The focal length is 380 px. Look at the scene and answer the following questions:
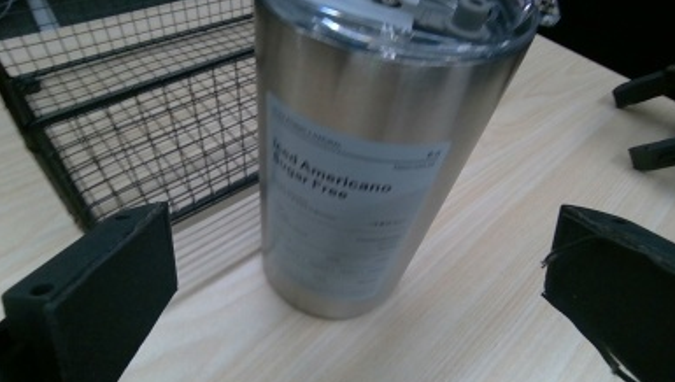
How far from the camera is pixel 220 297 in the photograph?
0.21 metres

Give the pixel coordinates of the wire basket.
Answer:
(130, 125)

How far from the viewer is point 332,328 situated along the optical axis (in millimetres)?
211

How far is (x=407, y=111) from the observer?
110mm

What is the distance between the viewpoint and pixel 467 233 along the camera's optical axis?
27.0 cm

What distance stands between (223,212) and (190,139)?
3.21 inches

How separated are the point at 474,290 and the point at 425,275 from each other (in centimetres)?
3.2

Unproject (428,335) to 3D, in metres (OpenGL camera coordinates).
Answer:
(0.052, -0.082, -0.216)

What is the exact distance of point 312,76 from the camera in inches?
4.28

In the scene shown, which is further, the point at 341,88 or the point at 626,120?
the point at 626,120

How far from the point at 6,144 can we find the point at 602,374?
42.0 cm

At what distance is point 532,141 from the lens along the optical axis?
0.35m

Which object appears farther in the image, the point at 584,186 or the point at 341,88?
the point at 584,186

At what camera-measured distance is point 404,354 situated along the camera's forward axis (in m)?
0.21

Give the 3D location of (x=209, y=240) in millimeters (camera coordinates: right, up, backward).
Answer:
(-82, -32, -238)

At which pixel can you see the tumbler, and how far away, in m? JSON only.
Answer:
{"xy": [367, 151], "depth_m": 0.122}

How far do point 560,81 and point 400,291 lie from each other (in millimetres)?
349

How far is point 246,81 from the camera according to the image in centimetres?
35.7

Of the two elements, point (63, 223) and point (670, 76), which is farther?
point (670, 76)
